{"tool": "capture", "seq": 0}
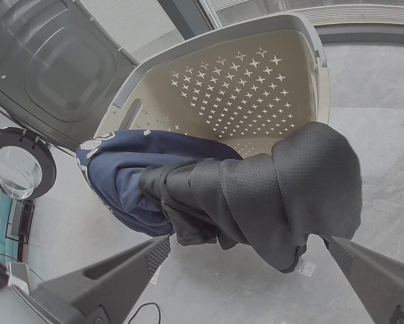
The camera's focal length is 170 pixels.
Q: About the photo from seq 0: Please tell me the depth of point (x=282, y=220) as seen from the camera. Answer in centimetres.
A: 10.9
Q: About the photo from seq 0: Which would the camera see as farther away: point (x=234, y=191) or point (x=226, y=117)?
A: point (x=226, y=117)
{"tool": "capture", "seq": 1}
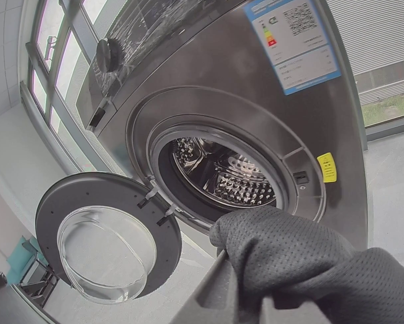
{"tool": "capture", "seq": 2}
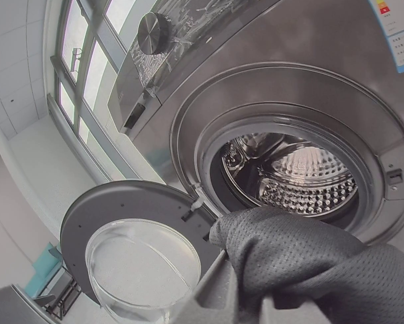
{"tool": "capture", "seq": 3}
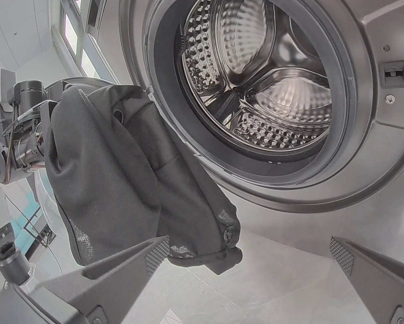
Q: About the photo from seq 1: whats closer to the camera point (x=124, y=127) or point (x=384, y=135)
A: point (x=124, y=127)
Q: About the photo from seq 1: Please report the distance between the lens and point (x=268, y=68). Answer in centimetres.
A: 16.4
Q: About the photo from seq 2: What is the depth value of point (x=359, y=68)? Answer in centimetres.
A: 10.4
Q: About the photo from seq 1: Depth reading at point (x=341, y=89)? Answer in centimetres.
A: 13.4
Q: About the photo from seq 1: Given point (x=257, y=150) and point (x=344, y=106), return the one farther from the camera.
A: point (x=257, y=150)
